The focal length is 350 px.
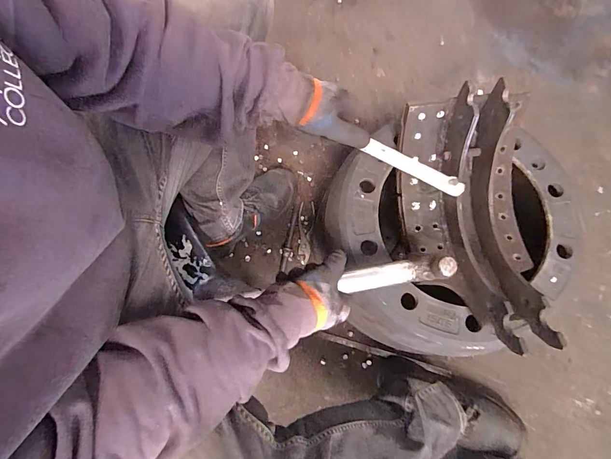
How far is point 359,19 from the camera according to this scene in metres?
0.970

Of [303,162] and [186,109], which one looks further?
[303,162]

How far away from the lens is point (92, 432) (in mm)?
308

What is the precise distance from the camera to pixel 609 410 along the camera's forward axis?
0.769 meters

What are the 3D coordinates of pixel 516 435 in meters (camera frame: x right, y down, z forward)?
(0.402, 0.391, 0.670)

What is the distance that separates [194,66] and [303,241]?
481mm

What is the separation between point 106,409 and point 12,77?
10.85 inches

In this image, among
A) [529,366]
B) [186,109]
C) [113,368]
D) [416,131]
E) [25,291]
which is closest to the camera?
[25,291]

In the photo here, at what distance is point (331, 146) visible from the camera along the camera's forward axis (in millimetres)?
849

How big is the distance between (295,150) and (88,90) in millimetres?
564

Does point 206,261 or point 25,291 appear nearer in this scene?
point 25,291

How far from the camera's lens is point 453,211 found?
561 millimetres

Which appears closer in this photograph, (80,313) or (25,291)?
(25,291)

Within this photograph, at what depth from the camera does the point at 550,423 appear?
751mm

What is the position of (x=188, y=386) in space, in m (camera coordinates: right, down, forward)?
(-0.116, 0.155, 0.349)

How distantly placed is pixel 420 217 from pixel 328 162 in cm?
31.3

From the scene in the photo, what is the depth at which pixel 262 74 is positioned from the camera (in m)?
0.403

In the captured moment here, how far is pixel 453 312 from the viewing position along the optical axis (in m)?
0.543

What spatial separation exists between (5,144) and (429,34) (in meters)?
1.030

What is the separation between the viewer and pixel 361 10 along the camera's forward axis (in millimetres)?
978

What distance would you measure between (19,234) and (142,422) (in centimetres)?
20.6

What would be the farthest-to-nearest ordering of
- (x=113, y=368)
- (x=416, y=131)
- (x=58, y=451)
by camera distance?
(x=416, y=131), (x=113, y=368), (x=58, y=451)

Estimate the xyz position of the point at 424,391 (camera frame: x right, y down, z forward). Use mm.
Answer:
(209, 284, 618)
